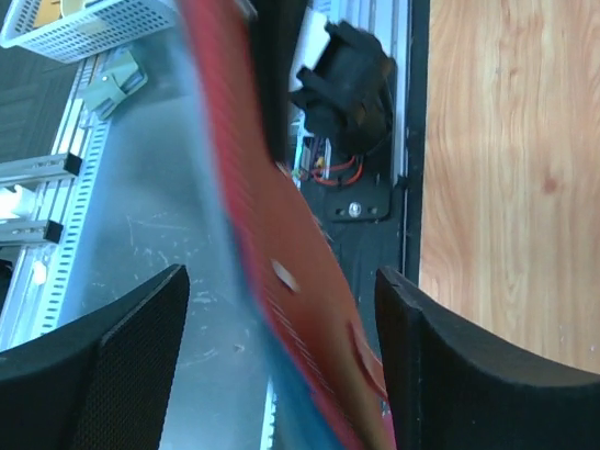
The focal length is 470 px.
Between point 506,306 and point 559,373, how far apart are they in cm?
37.2

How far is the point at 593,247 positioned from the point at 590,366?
97 mm

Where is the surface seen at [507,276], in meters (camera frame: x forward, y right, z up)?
(0.415, 0.182, -0.045)

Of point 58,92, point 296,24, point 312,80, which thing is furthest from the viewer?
point 58,92

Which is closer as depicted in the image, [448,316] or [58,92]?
[448,316]

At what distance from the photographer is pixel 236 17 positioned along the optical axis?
119 millimetres

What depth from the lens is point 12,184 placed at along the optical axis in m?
0.78

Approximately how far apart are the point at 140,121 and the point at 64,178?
6.16 inches

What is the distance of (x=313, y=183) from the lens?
1.745 feet

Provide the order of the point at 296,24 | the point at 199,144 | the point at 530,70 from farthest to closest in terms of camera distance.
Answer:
the point at 199,144 > the point at 530,70 > the point at 296,24

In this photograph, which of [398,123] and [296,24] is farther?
[398,123]

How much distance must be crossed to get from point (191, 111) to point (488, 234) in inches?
17.06

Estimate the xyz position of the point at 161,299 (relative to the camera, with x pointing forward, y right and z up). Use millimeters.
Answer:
(118, -34, -18)

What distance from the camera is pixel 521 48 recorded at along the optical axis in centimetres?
48.0

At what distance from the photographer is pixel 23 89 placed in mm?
2604

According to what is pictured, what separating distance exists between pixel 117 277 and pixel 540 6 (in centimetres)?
58.8

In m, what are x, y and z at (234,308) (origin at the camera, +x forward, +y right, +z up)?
(0.523, -0.073, -0.092)

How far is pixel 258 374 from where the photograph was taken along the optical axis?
19.09 inches

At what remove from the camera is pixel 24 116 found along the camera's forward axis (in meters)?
2.49

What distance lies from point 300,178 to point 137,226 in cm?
24.2

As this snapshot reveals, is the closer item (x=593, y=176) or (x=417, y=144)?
(x=593, y=176)

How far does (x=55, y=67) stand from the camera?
2.53 meters

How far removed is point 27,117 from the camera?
247.2 cm
